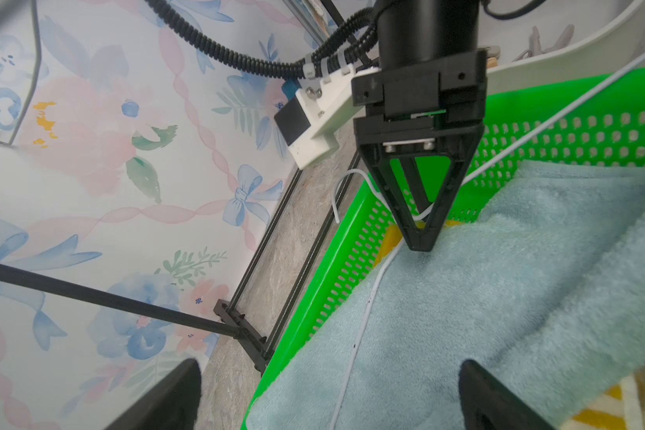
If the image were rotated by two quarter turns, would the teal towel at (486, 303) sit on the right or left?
left

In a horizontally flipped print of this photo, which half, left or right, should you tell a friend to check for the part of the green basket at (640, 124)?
left

